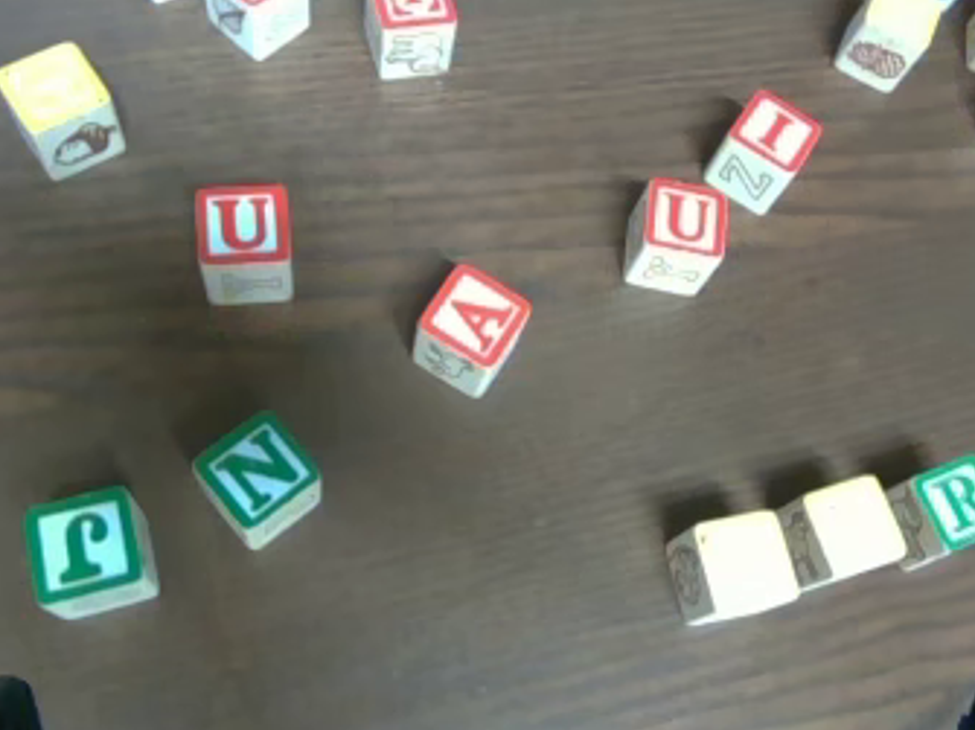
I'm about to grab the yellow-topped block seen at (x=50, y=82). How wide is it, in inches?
Somewhere near 1.2 inches.
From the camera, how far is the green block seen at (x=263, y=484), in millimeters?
About 288 millimeters.
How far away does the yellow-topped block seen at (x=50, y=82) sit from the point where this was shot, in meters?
Roughly 0.324 meters from the viewpoint.
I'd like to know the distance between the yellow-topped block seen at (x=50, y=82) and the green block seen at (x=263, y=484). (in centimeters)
I get 16.2 centimeters.
